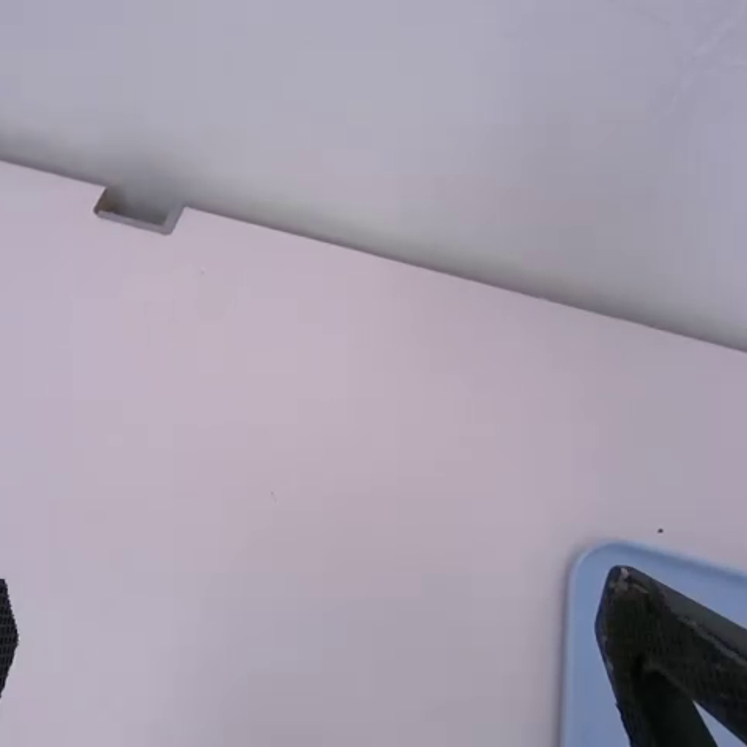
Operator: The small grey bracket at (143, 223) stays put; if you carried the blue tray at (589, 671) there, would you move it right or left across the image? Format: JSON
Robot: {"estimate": "left"}
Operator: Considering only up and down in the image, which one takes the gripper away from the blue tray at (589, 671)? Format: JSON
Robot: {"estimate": "up"}
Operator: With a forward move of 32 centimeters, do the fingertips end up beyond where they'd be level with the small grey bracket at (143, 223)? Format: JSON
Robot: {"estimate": false}
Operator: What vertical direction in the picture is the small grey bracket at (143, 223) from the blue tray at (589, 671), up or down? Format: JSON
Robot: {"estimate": "up"}
